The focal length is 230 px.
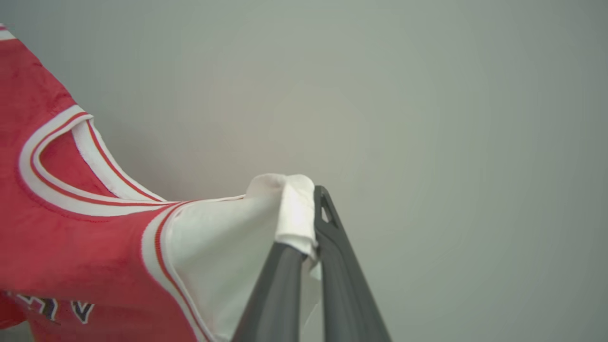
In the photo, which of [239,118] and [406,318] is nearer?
[239,118]

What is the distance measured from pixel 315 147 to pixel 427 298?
10.18 inches

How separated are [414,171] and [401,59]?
0.13m

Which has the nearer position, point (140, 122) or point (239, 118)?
point (239, 118)

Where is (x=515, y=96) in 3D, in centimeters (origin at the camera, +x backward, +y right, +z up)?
(-24.6, 23.0, 8.0)

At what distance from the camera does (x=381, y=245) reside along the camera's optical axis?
0.31m

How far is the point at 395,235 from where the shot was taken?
0.979ft

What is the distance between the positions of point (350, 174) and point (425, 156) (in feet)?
0.29

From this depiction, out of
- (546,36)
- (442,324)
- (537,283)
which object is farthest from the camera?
(442,324)

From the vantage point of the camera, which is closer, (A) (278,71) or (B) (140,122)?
(A) (278,71)

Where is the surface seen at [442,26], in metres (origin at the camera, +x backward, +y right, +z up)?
(-0.245, 0.149, 0.153)

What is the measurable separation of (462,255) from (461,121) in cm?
16.6

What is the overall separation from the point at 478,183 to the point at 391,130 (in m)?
0.12

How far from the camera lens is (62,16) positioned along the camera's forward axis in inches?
11.87

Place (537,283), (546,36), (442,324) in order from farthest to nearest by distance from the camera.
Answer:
1. (442,324)
2. (537,283)
3. (546,36)

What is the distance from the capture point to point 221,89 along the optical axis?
288mm

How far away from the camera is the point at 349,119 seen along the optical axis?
10.85 inches

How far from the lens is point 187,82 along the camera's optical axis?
294 millimetres

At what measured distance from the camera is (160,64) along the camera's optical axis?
294mm

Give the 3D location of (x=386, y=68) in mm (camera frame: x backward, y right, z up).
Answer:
(-267, 95, 116)

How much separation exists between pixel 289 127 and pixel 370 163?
10.6 centimetres

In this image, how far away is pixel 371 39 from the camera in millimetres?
264

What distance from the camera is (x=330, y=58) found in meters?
0.28
